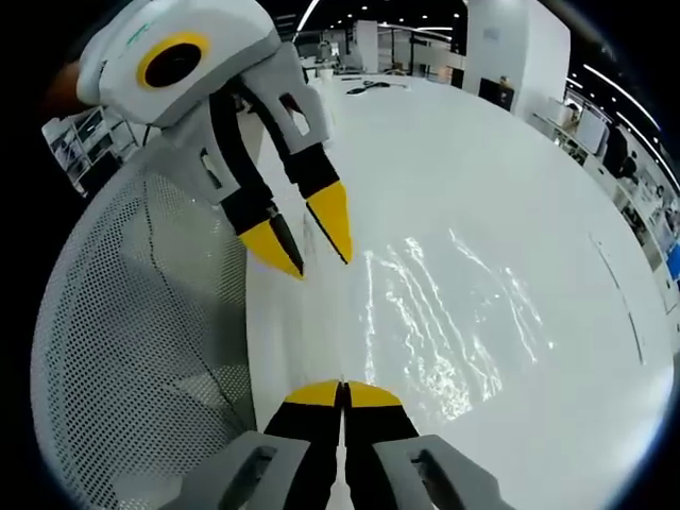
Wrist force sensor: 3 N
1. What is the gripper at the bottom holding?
The gripper at the bottom isn't holding anything.
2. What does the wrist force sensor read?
The wrist force sensor reads 3 N.
3. Work out how far the point at (299, 371) is from the camera's viewpoint. (Unit: cm) Tell me briefly.
I'd say 15.4 centimetres.
4. Measure how far the point at (362, 351) and the white table at pixel (478, 159) are from each other. (Unit: cm) Tell me briefly.
Just about 39.2 centimetres.
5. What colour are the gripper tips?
The gripper tips are yellow.
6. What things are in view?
Two grippers, a table, a mesh basket, clear plastic, shelves, ceiling lights
